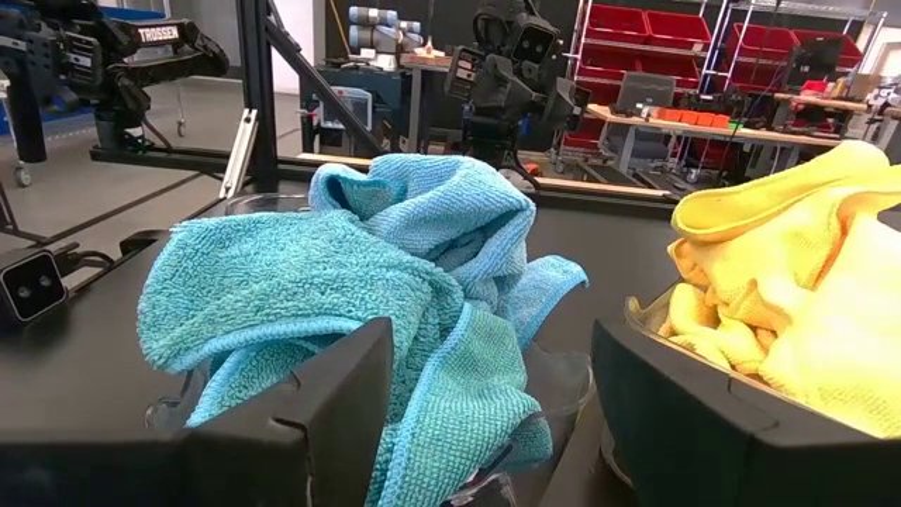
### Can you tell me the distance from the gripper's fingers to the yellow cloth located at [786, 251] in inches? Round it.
about 10 inches

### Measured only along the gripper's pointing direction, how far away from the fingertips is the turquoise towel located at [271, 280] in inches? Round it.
about 3 inches

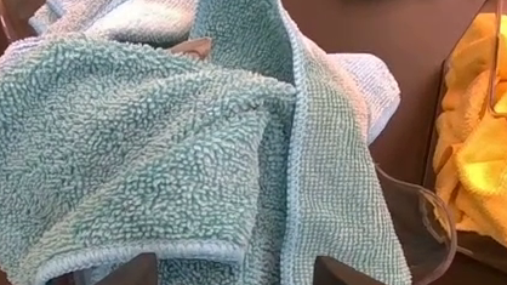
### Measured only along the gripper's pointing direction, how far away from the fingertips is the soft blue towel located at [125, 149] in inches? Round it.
about 2 inches

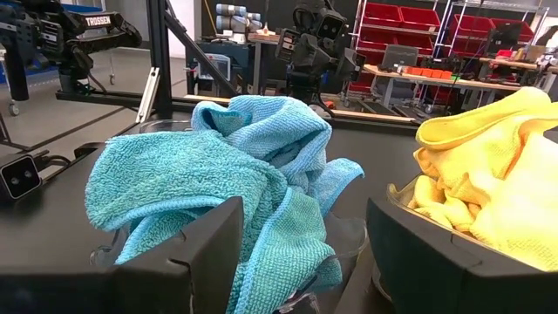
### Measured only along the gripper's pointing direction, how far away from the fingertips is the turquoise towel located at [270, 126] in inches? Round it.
about 5 inches

